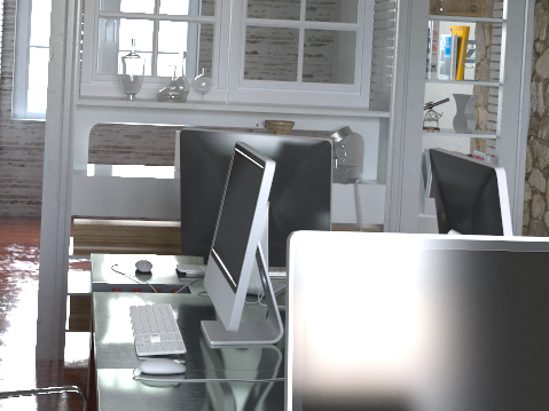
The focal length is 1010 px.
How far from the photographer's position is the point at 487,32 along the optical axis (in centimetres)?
548

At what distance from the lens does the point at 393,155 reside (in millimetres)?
4900

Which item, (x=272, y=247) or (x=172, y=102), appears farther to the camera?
(x=172, y=102)

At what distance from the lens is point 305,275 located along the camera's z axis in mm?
1506

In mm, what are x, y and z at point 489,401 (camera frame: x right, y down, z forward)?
(311, 281, 1557)

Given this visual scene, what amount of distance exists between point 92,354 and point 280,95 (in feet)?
7.76

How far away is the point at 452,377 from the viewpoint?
155cm

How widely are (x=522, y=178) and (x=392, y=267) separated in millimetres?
3656

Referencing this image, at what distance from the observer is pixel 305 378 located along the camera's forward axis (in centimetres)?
150

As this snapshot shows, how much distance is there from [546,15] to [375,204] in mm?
1198

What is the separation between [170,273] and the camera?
335cm

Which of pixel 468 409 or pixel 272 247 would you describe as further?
pixel 272 247

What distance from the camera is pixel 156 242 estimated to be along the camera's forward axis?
473 centimetres

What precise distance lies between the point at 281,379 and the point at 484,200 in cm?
70

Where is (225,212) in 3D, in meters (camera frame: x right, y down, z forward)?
(-0.14, 0.02, 2.80)

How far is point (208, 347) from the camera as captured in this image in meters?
2.58

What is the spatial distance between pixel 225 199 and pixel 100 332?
50cm

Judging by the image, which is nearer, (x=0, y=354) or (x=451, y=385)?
(x=451, y=385)

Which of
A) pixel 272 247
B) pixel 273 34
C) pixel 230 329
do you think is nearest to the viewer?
pixel 230 329

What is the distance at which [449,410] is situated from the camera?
1.54 metres

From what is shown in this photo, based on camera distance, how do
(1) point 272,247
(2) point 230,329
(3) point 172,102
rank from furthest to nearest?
(3) point 172,102
(1) point 272,247
(2) point 230,329

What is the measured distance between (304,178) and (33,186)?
5614 millimetres

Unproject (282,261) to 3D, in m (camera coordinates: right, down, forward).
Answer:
(0.02, 0.17, 3.22)
